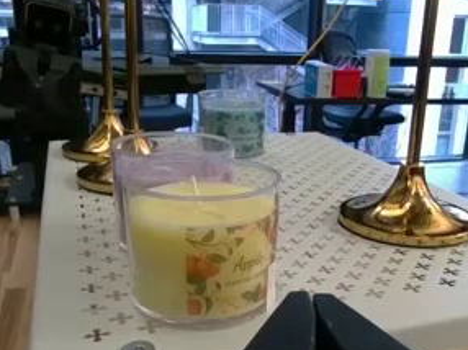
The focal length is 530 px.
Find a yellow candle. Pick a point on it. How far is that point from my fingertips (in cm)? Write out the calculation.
Where the fingertips would meet: pixel (320, 312), depth ≈ 10.9 cm
Yellow candle: pixel (202, 242), depth ≈ 15.6 cm
Ahead = object depth - fingertip depth = 15.6 - 10.9 = 4.7 cm
Right of the fingertips ≈ -3.0 cm
Down from the fingertips ≈ -1.2 cm
Distance = sqrt(ahead^2 + right^2 + down^2) = sqrt(4.7^2 + (-3.0)^2 + (-1.2)^2) = 5.7 cm
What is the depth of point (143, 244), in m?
0.164
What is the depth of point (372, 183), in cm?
33.2
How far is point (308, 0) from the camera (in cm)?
385.7
